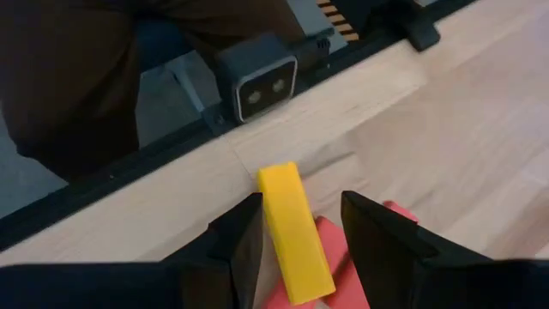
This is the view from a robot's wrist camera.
Question: The point at column 293, row 127 vs the red block at column 341, row 254: is the first one nearer the camera? Yes or no?
Answer: No

Question: Let me know the depth of the yellow block at column 293, row 231. Give it in m.
Answer: About 0.146 meters

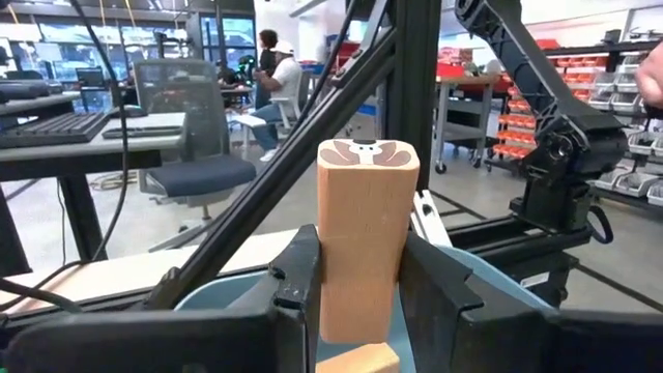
Question: The plain block at column 365, row 238 vs the point at column 58, row 355: is the first one nearer the camera? Yes or no?
Answer: No

Question: Let me know the depth of the point at column 339, row 305. Give it in m.
Answer: About 0.106 meters

